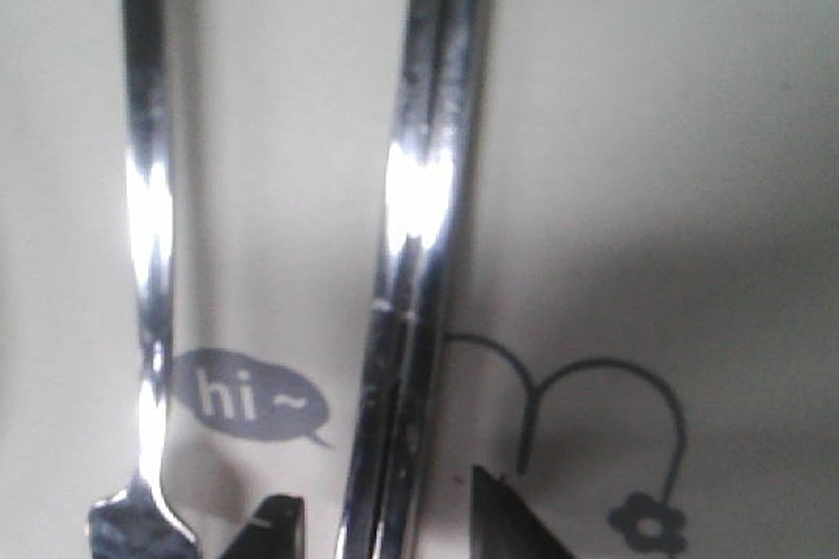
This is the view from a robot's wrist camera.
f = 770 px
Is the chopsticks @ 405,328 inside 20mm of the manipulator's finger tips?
nope
